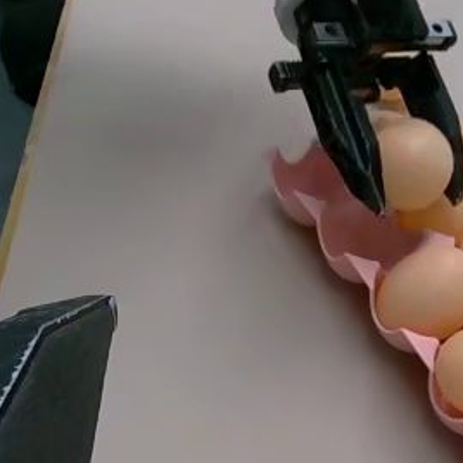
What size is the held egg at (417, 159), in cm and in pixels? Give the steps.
Real size ≈ 4.1 cm
Endpoints: (412, 117), (423, 208)
Size in the image = √((423 - 412)² + (208 - 117)²) = 92 px
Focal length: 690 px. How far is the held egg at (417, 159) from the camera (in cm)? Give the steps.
Distance from the camera = focal length · real size / size in the image = 690 · 4.1 / 92 = 30.7 cm
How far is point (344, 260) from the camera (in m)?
0.31
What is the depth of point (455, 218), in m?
0.33
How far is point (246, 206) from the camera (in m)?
0.36
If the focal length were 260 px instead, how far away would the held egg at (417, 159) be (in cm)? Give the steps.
Distance from the camera = focal length · real size / size in the image = 260 · 4.1 / 92 = 11.6 cm
